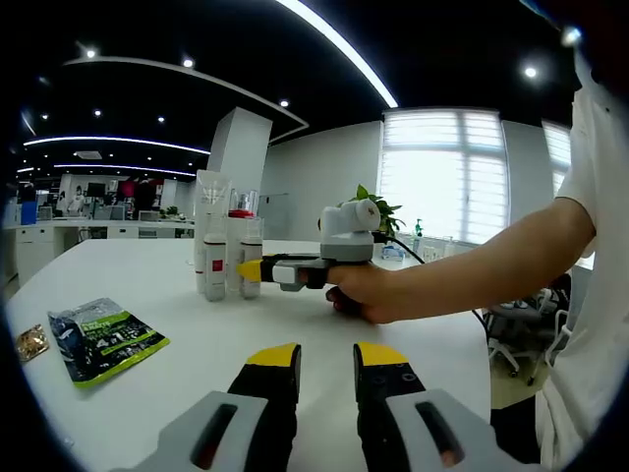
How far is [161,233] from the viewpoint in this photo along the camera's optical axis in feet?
8.907

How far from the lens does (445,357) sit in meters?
0.167

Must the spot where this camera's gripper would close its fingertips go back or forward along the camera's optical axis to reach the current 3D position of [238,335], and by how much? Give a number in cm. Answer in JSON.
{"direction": "forward", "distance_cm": 5.8}

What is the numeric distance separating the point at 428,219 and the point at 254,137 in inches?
102.74

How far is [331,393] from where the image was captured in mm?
122

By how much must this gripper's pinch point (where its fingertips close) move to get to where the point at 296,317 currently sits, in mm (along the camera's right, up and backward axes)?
(-32, -35, -125)

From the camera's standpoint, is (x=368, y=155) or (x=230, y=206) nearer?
(x=230, y=206)

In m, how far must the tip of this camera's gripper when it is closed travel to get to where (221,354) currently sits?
0.096

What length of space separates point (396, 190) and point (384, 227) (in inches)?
61.61

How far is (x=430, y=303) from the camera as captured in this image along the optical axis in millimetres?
199

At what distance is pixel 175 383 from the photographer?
93 mm

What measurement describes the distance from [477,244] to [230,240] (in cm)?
233.7

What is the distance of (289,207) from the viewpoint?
3350 millimetres

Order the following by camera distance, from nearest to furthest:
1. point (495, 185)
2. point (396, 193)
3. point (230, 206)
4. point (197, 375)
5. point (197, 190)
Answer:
point (197, 375)
point (197, 190)
point (230, 206)
point (495, 185)
point (396, 193)

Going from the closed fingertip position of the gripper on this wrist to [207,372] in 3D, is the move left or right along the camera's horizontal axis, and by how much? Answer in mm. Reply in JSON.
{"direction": "left", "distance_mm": 84}

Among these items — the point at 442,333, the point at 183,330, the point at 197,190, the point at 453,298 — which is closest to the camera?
the point at 183,330

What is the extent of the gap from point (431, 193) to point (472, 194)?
49.4cm

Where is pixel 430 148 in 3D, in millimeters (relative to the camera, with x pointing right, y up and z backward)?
(1304, 1215, -2075)

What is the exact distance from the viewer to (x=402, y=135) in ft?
7.489

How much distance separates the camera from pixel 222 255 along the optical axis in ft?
0.825

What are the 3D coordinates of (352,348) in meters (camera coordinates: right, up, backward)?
(0.028, -0.099, -0.189)

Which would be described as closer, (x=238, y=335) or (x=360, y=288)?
(x=238, y=335)

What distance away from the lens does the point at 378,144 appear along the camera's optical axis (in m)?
2.465

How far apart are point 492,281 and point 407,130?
2761mm

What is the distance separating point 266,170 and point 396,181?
2.538 metres

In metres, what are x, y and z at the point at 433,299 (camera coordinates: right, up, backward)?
(0.118, -0.054, -0.196)

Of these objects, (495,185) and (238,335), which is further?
(495,185)
